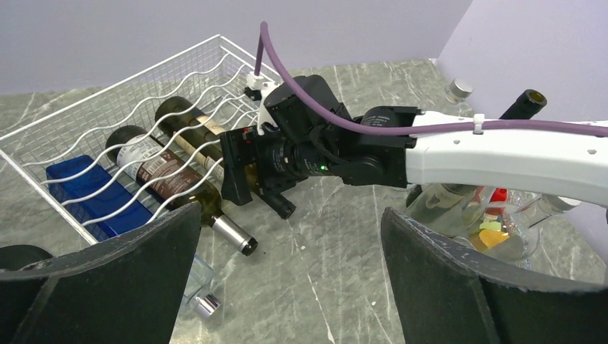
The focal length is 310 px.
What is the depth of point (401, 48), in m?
0.867
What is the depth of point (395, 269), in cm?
12.7
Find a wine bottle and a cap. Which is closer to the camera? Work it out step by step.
Wine bottle: pixel (191, 139), depth ≈ 51.4 cm
Cap: pixel (208, 304), depth ≈ 39.3 cm
Compare the depths: 39.3 < 51.4
Answer: cap
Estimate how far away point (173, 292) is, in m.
0.116
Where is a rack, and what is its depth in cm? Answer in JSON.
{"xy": [39, 147], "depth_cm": 52.4}
